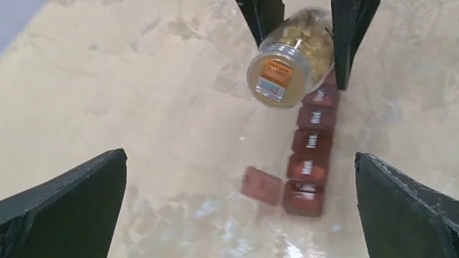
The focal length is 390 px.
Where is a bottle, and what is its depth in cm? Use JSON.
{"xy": [291, 66], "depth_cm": 24.0}
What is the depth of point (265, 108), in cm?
45.5
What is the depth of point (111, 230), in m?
0.133
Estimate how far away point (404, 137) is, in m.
0.396
